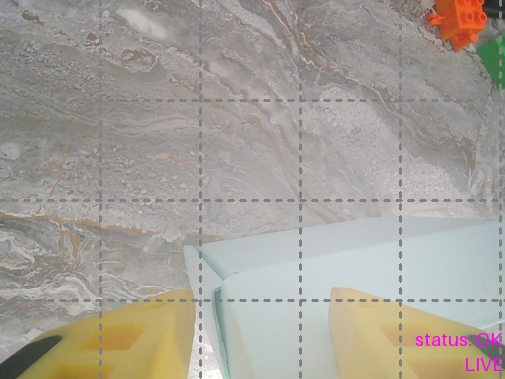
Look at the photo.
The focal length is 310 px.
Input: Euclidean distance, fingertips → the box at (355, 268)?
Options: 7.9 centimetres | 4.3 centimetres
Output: 4.3 centimetres
